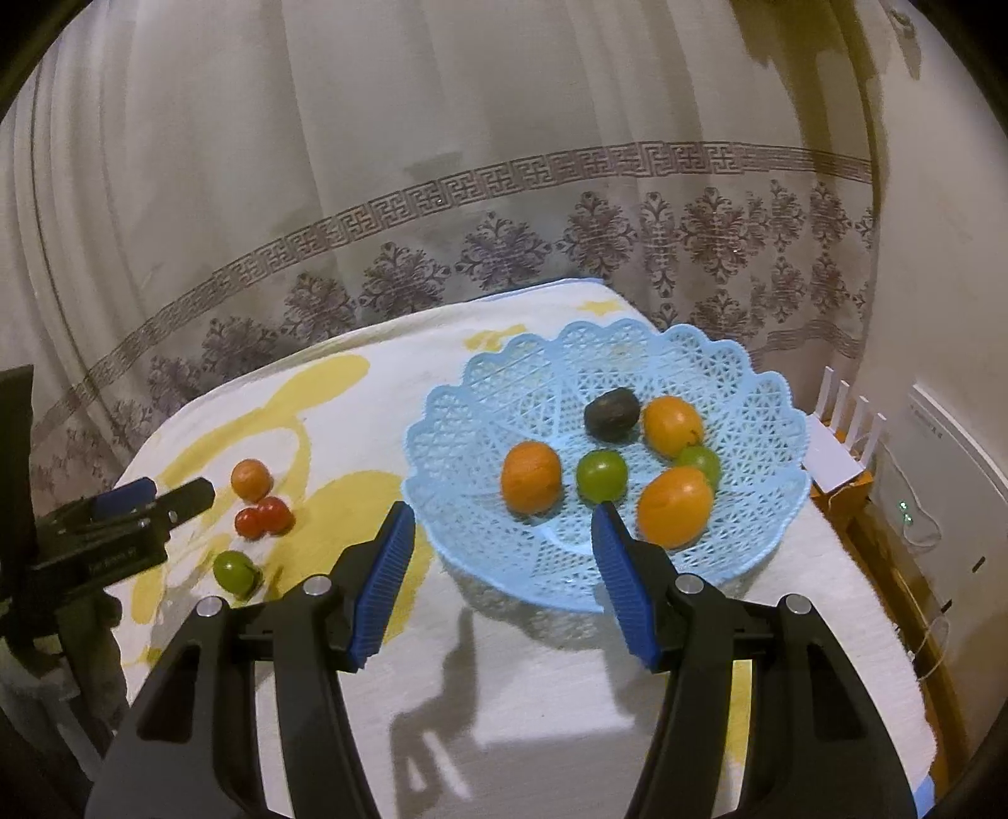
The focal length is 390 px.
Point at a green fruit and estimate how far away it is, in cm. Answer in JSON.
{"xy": [603, 467], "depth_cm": 20.0}
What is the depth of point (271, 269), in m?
0.507
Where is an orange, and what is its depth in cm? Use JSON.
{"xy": [677, 501], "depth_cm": 16.2}
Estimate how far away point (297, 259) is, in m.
0.516
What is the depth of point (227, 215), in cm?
43.4
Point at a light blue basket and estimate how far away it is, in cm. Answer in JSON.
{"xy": [526, 390], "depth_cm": 27.7}
